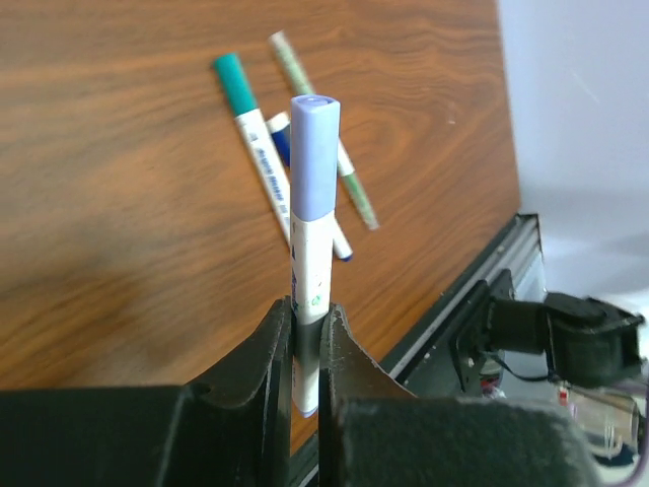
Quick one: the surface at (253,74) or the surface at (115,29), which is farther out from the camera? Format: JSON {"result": "surface at (253,74)"}
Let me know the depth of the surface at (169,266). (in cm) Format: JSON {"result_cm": 19.0}
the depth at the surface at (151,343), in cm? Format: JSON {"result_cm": 18.3}
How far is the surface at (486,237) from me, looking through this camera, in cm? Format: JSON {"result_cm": 52.0}
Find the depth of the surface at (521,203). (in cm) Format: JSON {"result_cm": 65.7}
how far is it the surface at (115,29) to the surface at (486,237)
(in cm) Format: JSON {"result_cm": 46.7}
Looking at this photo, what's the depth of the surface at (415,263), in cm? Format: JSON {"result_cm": 37.3}
